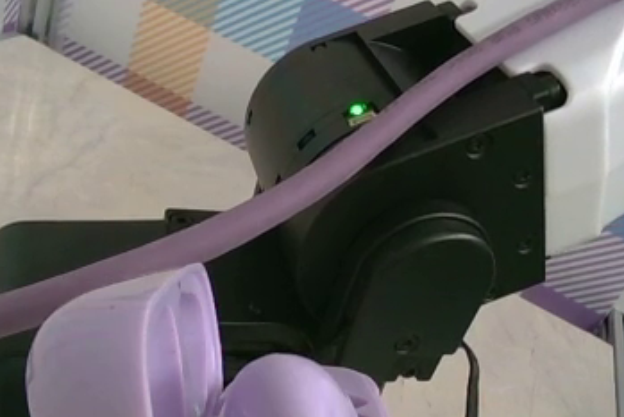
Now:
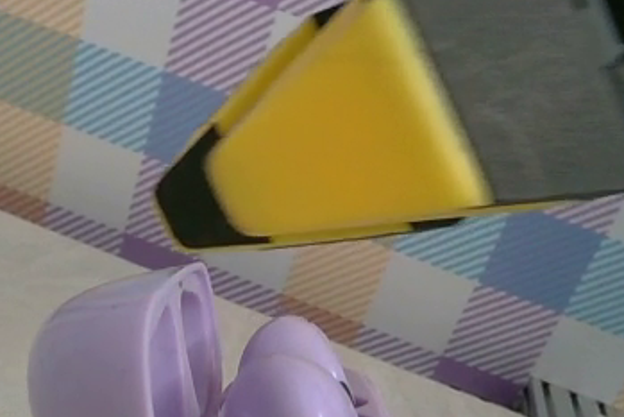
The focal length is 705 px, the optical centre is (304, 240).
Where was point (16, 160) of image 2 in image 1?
[167, 60]
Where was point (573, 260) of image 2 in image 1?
out of view
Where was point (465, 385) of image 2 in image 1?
[549, 310]
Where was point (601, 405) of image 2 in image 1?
out of view
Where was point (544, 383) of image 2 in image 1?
out of view
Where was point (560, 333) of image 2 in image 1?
out of view
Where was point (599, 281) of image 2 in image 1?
out of view
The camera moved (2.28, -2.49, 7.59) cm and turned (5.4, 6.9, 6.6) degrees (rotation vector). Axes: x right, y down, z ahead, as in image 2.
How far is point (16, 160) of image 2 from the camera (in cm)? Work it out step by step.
In image 1: (167, 60)
Lens distortion: small
With the camera's turn undone = (167, 60) rotated by (-5.4, -6.9, -6.6) degrees = (63, 147)
Disparity in x = 63 - 16 = 47 px
Pixels from centre = 63 - 304 = -241 px
Depth = (focal length * move right - pixels from centre * move ahead) / disparity = (705 * 2.28 - (-241) * 7.59) / 47 = (1607.4 - (-1829.19)) / 47 = 3436.59 / 47 = 73.1 cm
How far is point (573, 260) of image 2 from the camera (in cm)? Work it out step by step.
In image 1: out of view, so can't triangulate
Depth by eye ≈ 65.9 cm
